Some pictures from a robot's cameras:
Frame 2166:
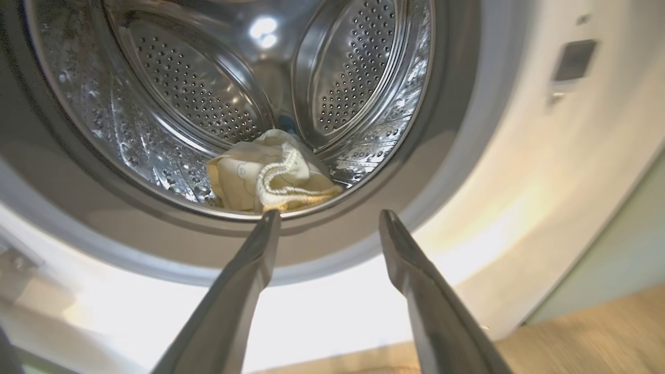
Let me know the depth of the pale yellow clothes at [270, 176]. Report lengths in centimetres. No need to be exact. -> 33cm
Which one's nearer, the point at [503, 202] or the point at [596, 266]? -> the point at [503, 202]
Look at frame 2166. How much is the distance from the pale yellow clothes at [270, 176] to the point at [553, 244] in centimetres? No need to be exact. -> 30cm
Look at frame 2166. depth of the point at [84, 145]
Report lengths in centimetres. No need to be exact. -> 20cm
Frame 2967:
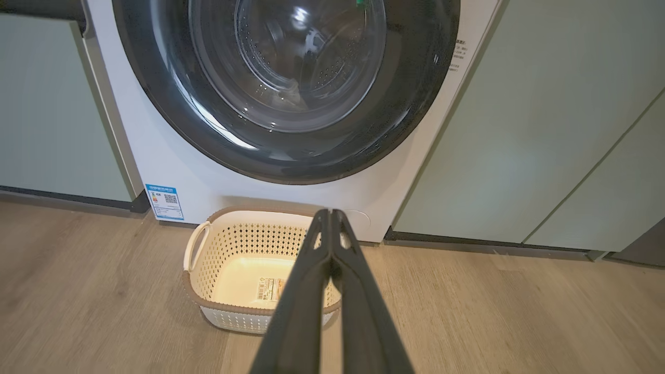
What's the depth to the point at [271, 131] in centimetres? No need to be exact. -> 46cm
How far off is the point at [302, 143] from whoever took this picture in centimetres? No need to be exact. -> 47cm
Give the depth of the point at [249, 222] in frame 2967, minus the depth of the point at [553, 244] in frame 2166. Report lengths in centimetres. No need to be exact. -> 36cm
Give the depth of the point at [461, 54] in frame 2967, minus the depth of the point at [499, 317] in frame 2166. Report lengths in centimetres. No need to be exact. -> 9cm
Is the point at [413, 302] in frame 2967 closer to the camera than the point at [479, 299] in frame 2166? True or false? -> false
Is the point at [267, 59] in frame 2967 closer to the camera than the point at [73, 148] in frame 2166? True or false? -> false
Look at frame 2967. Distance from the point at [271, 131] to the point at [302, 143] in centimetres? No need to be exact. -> 6cm
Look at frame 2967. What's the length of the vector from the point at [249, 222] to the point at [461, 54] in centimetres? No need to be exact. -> 52cm
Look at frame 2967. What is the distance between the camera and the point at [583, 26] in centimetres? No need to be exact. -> 37cm
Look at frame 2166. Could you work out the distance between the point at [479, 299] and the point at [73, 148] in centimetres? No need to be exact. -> 40cm
